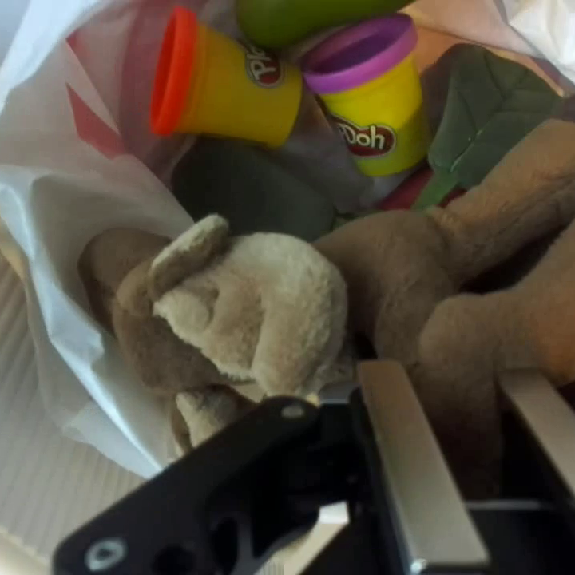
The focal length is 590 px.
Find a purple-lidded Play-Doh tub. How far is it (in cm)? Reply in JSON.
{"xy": [360, 73], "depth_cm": 23.3}
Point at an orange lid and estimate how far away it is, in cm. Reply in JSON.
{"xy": [172, 82], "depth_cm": 21.7}
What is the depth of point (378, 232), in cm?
15.5
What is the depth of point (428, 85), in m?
0.273
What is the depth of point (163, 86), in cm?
22.4
